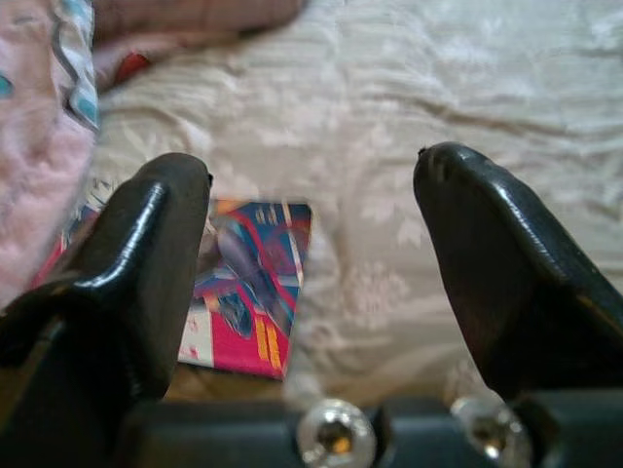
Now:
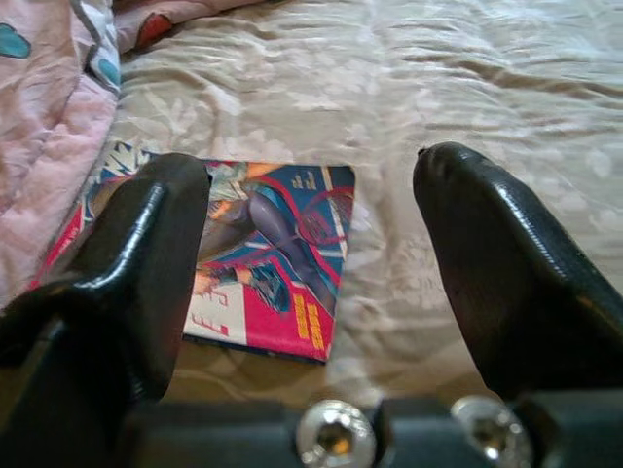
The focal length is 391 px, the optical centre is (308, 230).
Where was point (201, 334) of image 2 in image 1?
hidden
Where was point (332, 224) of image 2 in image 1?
[291, 255]
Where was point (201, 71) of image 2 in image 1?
[175, 108]
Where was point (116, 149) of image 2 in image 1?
[95, 186]
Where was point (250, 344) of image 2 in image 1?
[217, 366]
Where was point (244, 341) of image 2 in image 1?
[212, 364]
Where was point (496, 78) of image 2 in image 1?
[444, 116]
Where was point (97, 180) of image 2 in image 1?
[77, 216]
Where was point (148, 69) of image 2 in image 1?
[125, 106]
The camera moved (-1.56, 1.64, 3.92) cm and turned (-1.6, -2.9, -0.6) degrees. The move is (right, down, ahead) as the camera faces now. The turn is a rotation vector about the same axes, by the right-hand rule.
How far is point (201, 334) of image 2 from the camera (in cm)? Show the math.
Same point in image 1: hidden, so can't triangulate
Depth ≈ 24.3 cm
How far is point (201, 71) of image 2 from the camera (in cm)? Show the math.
Same point in image 1: (175, 108)
Lens distortion: small
Corrected for the turn = (175, 108) rotated by (1.6, 2.9, 0.6) degrees = (197, 97)
Disparity in y = 97 - 71 = 26 px
Pixels from centre = 97 - 230 = -133 px
Depth = (focal length × move down - pixels from centre × move ahead) / disparity = (391 × 1.64 - (-133) × 3.92) / 26 = (641.24 - (-521.36)) / 26 = 1162.6 / 26 = 44.7 cm
